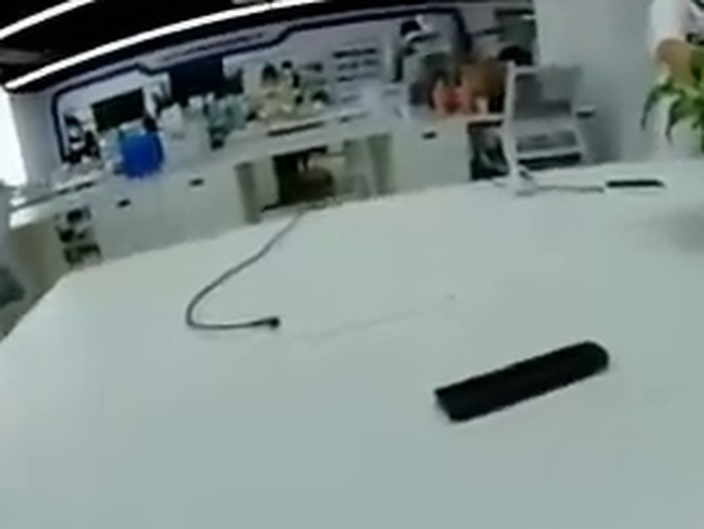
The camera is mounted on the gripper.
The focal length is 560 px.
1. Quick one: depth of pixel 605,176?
Depth: 105.4 centimeters.
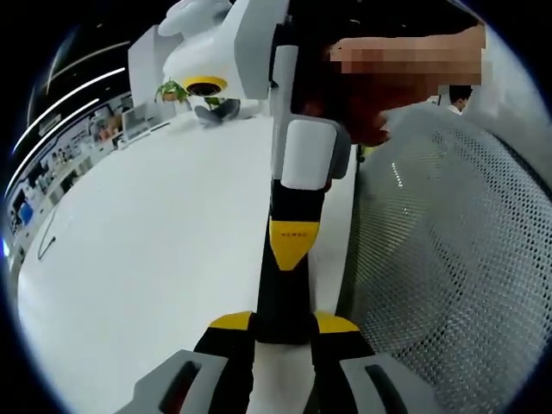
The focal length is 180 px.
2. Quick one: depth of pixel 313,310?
Depth: 12.6 centimeters.
